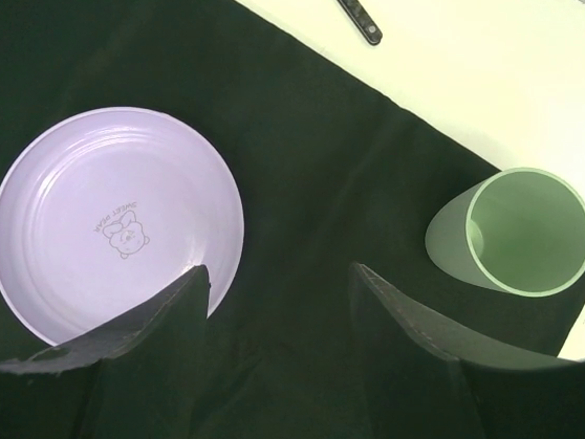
Calculate the distance from the surface at (268, 294) to the surface at (283, 23). Answer: Around 10 in.
From the surface at (49, 207), how far is the surface at (547, 304)? Answer: Around 16 in.
The surface at (283, 23) — depth? Answer: Around 15 in.
Along the viewing direction, how far away is the surface at (547, 304)? Answer: Around 13 in.
Say the depth of the surface at (268, 294). Answer: Around 13 in.
What is the distance between the camera and the surface at (49, 207)? Answer: Around 13 in.
